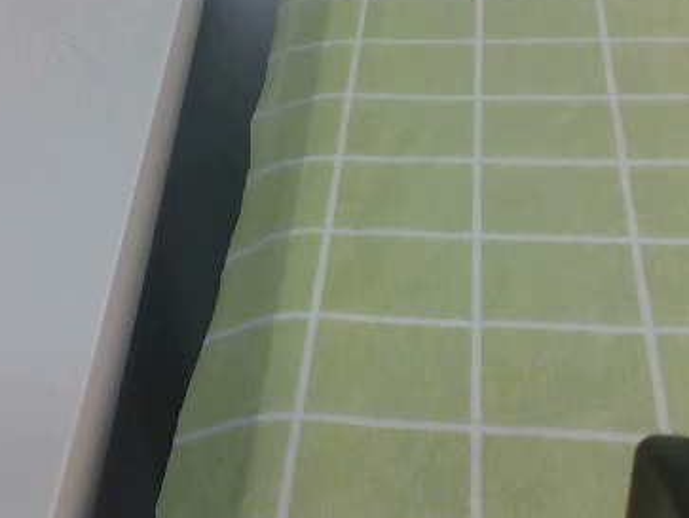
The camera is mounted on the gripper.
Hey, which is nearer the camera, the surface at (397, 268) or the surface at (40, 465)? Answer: The surface at (40, 465) is closest.
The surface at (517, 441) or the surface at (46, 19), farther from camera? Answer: Probably the surface at (46, 19).
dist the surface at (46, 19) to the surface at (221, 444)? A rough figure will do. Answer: About 11 inches.
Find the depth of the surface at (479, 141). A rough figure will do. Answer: About 16 inches.
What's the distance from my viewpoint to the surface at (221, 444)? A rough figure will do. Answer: 12 inches, roughly.
